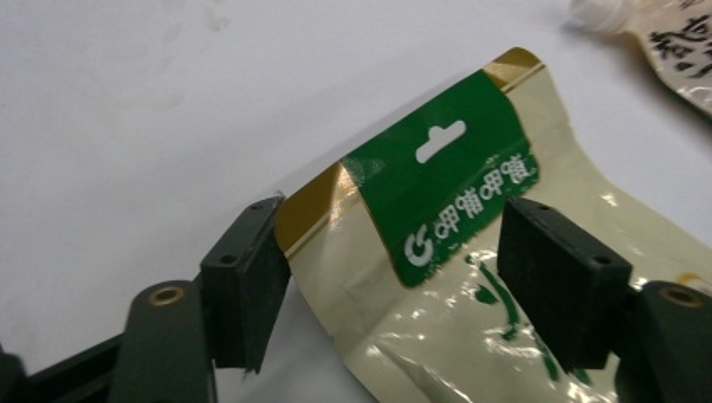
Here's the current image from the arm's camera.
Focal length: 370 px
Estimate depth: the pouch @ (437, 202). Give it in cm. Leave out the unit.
11.7
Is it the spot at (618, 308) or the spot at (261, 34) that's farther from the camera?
spot at (261, 34)
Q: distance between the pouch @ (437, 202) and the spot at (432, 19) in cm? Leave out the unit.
13.1
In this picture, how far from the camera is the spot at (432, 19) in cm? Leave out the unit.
20.0
